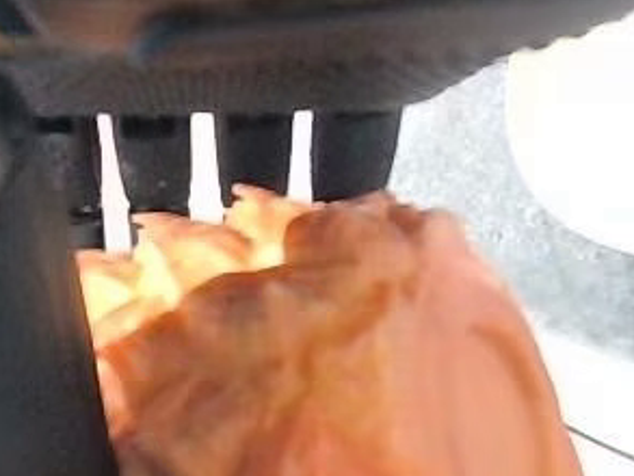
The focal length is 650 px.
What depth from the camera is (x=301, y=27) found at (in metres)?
0.061

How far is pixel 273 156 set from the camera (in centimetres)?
12.7

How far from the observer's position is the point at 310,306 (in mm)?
80

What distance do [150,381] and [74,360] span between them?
0.069 feet

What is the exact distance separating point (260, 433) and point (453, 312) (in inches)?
1.19

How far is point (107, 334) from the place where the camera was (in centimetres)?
8.1

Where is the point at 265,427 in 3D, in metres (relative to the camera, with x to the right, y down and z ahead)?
(-0.006, 0.022, 0.074)

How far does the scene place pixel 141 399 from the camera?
75mm

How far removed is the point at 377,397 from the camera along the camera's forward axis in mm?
76

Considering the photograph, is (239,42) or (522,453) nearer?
(239,42)

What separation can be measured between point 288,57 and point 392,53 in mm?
11

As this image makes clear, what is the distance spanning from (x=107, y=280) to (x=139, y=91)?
0.111ft

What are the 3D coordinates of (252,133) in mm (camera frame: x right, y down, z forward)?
(-12, -19, 123)

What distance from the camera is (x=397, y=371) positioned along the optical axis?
0.077 metres

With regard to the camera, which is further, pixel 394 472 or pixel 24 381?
pixel 394 472

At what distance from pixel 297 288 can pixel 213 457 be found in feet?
0.075

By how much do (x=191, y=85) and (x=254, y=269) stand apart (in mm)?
27

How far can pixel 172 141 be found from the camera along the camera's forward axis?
119 mm

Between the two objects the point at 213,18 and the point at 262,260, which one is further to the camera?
the point at 262,260

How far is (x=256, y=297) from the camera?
0.080 metres

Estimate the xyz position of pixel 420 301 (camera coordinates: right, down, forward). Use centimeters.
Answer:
(1.2, 0.8, 8.4)
